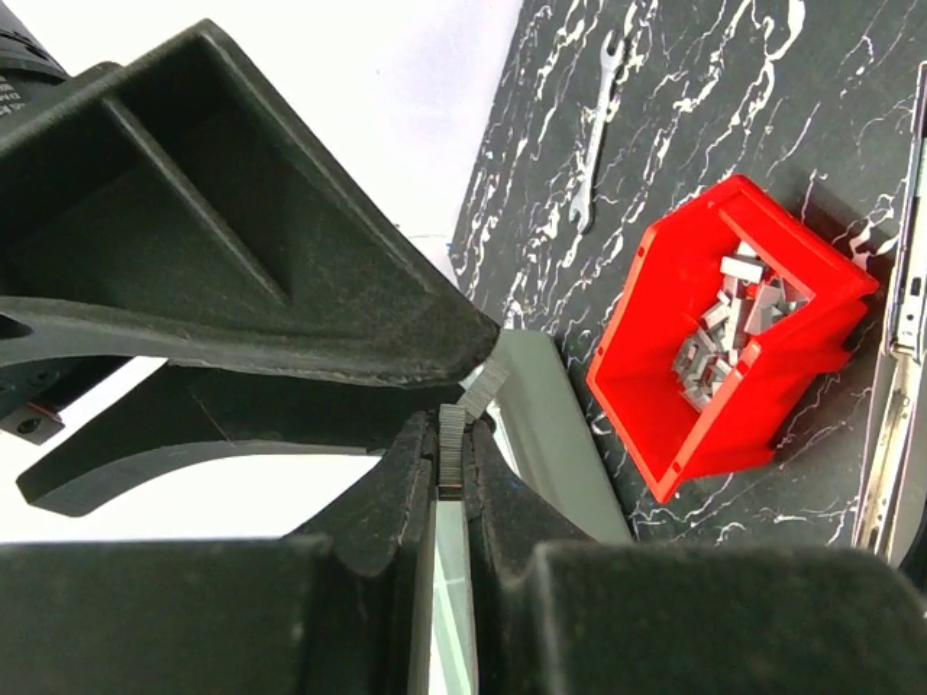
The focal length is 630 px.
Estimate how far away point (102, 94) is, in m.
0.108
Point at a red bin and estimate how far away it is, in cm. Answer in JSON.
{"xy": [648, 336], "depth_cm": 46.9}
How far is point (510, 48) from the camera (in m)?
0.768
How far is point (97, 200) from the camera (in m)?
0.116
